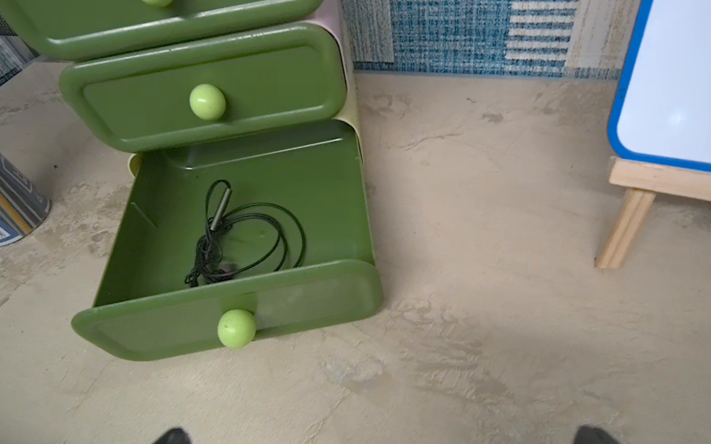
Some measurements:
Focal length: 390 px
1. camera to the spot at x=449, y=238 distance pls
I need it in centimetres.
roughly 33.2 cm
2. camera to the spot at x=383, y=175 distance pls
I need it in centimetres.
roughly 39.2 cm
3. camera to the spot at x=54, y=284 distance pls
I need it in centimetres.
roughly 38.1 cm
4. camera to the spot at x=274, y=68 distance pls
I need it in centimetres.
roughly 29.6 cm
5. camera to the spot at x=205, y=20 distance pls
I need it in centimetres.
roughly 26.7 cm
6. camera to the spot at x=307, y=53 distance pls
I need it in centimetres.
roughly 28.7 cm
